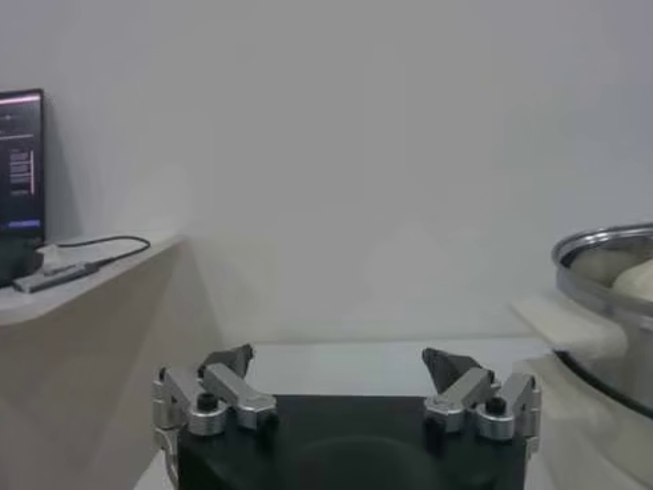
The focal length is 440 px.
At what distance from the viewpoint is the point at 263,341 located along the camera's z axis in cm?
75.1

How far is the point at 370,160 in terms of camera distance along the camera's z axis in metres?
0.680

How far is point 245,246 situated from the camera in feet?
2.382

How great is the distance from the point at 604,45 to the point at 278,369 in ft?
2.178

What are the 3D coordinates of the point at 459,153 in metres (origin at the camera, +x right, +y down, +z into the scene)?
(0.201, -0.138, 0.664)

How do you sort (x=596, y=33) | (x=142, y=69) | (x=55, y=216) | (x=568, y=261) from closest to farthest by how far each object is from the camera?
(x=568, y=261) < (x=596, y=33) < (x=142, y=69) < (x=55, y=216)

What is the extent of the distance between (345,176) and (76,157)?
456 mm

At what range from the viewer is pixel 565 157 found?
0.648 metres

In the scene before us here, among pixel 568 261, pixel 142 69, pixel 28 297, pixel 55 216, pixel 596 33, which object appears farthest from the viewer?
pixel 55 216

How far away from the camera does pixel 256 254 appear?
72.6 centimetres

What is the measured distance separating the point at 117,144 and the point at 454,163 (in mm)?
545

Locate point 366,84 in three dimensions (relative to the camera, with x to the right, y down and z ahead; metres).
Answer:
(0.060, -0.242, 0.662)

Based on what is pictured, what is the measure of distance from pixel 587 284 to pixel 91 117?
2.442 ft

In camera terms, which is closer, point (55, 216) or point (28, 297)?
point (28, 297)

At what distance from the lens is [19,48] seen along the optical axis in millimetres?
712

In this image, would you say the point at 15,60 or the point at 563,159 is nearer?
the point at 563,159

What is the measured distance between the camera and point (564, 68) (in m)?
0.629

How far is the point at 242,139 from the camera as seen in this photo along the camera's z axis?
2.283ft

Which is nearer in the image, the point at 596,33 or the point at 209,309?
the point at 596,33

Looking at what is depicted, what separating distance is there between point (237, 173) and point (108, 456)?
0.607 m

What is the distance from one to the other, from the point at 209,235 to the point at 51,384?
1.448ft

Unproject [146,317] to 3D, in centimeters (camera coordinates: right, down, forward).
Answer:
(-31.8, 12.8, 77.0)

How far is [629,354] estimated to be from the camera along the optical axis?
0.904ft
